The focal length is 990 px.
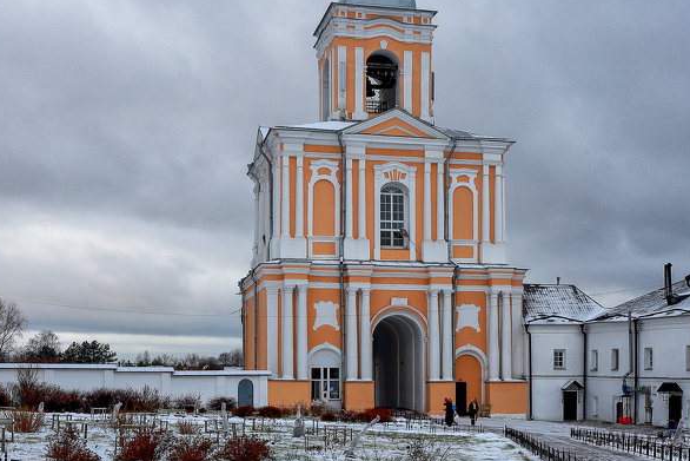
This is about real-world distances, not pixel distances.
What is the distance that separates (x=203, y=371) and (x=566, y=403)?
18366mm

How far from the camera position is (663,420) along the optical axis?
40.4 meters

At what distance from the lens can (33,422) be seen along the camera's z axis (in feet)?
80.7

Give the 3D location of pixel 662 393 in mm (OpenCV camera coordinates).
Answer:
(13285, 6785, 40237)

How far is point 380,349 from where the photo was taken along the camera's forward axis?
171ft

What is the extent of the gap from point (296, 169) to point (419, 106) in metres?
7.50

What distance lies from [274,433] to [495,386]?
19854mm

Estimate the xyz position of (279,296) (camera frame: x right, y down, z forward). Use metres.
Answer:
(-2.80, 2.88, 42.99)

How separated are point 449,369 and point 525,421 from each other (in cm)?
411

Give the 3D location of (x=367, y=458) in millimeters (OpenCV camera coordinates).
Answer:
(511, 5022, 21555)

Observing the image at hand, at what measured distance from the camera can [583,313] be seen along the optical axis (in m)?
48.9

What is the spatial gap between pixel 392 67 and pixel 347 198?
780 centimetres

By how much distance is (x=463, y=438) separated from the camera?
95.5 feet

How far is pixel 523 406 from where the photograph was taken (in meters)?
44.4

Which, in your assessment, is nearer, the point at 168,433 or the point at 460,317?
the point at 168,433

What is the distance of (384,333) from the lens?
51.5 meters

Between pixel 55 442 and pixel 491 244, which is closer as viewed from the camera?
pixel 55 442

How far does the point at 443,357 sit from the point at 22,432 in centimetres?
2325

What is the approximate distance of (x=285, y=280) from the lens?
141ft

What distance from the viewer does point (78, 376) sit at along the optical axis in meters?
35.7
